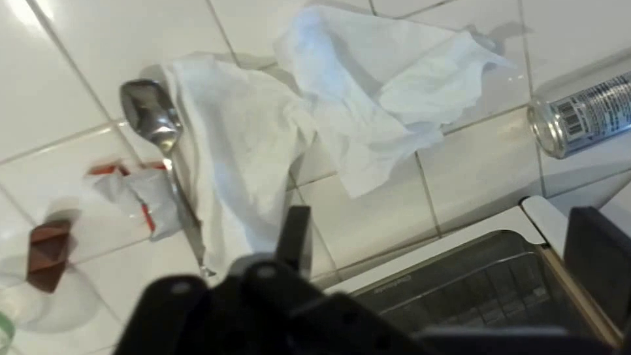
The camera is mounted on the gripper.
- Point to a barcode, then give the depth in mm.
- <570, 118>, 363 mm
